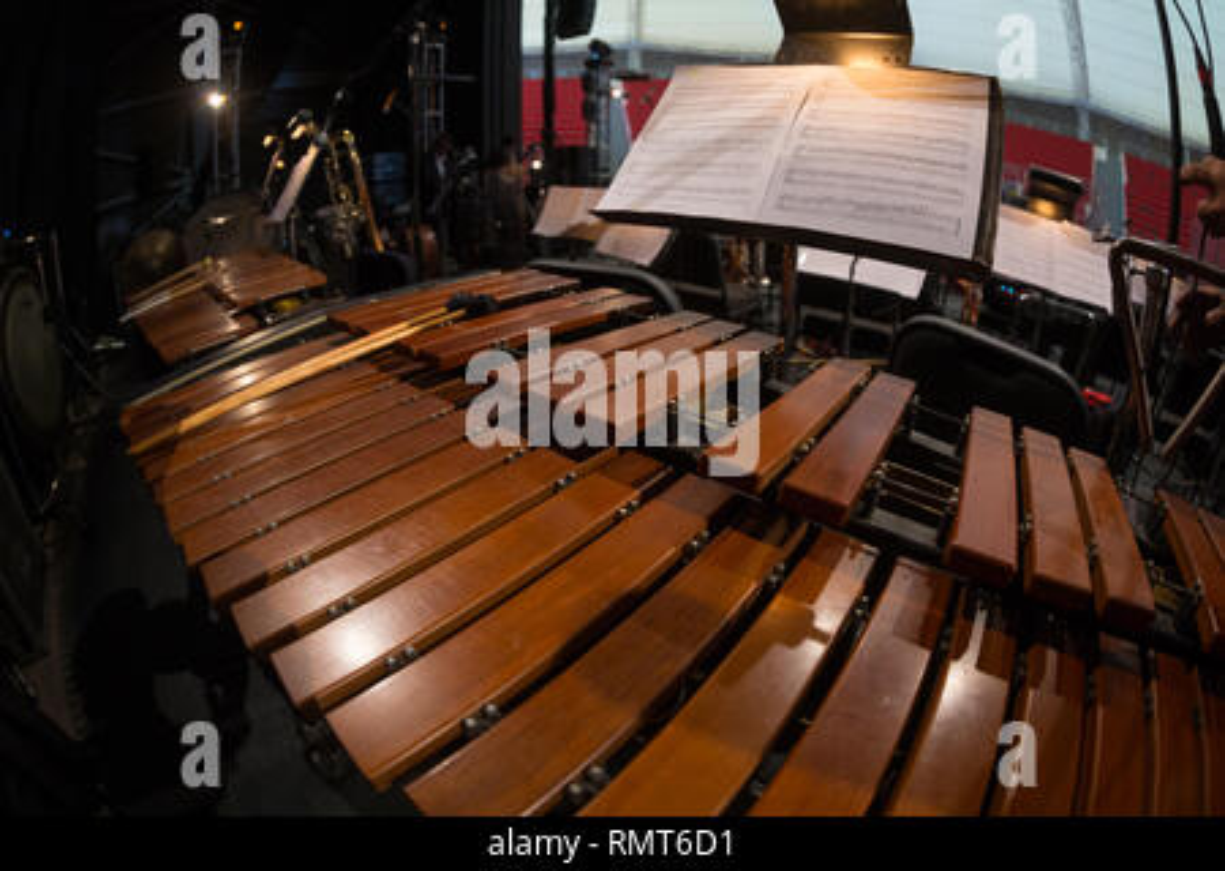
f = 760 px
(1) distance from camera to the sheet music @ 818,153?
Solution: 90.3 centimetres
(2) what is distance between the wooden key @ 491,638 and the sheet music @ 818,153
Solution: 66.6 centimetres
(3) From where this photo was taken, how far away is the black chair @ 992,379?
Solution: 127.7 centimetres
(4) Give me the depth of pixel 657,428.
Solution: 87.7 centimetres
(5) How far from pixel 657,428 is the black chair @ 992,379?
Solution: 71.6 centimetres
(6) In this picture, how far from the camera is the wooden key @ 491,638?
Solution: 66.4 centimetres
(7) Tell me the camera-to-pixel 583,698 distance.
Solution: 62.3 centimetres
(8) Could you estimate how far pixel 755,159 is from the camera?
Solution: 93.1 centimetres
